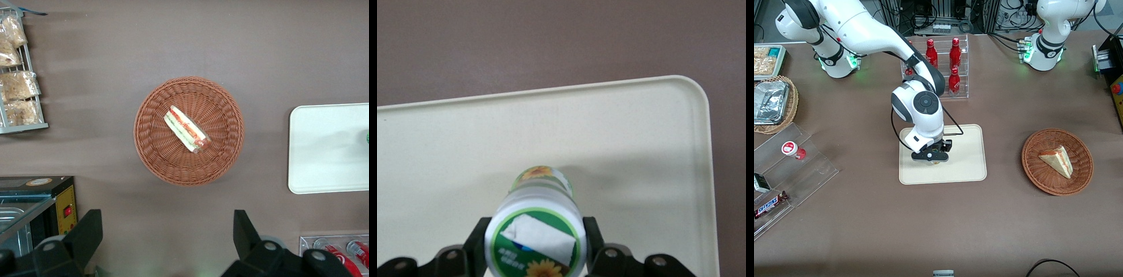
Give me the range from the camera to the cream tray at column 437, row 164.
0.272 meters

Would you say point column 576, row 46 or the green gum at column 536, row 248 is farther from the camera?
point column 576, row 46

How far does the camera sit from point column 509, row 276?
0.131 meters

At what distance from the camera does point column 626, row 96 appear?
0.270 meters

